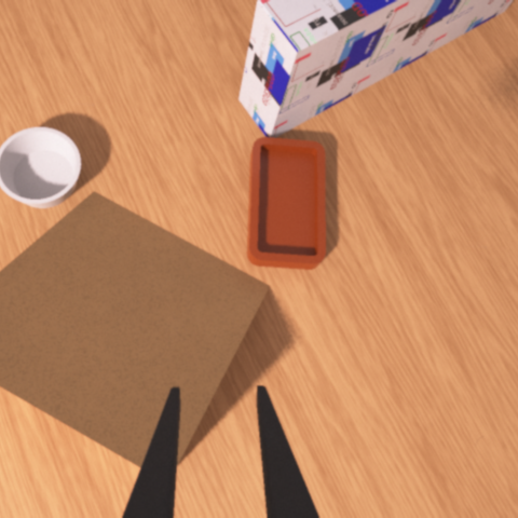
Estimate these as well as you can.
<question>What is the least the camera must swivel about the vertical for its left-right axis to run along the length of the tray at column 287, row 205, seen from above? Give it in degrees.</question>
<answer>88°</answer>
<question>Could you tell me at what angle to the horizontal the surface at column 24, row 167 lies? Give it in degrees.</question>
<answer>1°</answer>
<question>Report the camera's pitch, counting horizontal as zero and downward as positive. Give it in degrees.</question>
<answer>70°</answer>
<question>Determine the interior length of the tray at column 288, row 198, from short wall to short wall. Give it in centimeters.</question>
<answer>7.8 centimeters</answer>
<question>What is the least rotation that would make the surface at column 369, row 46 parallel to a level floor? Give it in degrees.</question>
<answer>90°</answer>
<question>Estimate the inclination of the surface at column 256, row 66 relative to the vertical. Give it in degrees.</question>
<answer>0°</answer>
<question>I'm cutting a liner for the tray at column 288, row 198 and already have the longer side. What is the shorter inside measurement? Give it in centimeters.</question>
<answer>3.9 centimeters</answer>
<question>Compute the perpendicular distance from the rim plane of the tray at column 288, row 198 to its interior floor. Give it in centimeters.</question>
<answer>0.8 centimeters</answer>
